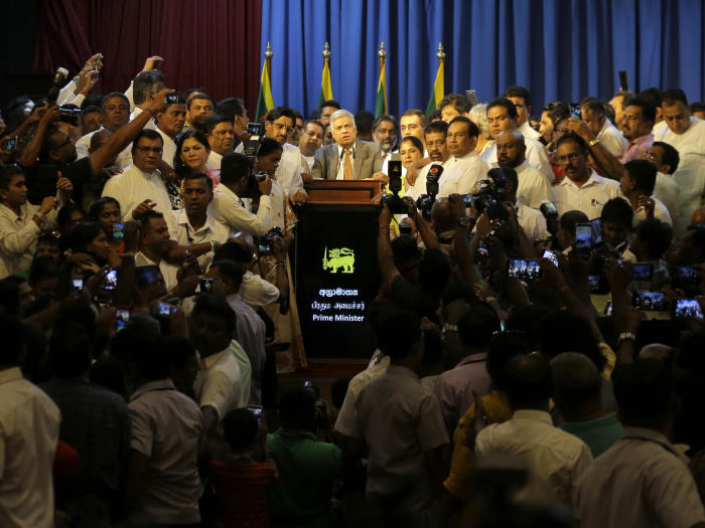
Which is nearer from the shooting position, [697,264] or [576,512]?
[576,512]

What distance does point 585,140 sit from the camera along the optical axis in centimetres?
799

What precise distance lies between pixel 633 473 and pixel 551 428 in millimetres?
468

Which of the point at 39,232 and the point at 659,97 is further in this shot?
the point at 659,97

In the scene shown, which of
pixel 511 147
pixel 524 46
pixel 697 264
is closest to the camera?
pixel 697 264

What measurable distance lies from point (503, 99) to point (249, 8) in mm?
6450

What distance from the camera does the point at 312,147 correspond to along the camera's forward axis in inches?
382

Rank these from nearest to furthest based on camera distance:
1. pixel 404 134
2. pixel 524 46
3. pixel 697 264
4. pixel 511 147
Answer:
pixel 697 264 < pixel 511 147 < pixel 404 134 < pixel 524 46

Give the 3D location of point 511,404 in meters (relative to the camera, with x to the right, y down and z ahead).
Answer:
(0.49, 0.44, 3.64)

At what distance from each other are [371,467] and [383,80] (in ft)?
29.2

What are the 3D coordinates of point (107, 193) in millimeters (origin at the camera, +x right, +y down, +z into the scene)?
(-1380, -397, 6541)

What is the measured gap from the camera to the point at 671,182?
7.60 metres

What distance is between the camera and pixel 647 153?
7742 millimetres

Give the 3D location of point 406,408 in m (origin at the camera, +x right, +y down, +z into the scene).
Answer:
(0.19, 0.51, 4.14)

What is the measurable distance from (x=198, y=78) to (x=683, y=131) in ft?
22.8

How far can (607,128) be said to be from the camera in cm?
905

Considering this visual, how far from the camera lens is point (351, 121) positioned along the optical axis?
30.5 ft

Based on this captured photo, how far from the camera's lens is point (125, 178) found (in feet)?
21.6

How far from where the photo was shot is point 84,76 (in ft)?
30.0

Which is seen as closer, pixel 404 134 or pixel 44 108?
pixel 44 108

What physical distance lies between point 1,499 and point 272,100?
10503mm

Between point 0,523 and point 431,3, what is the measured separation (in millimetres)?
11962

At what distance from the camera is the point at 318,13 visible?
14300 mm
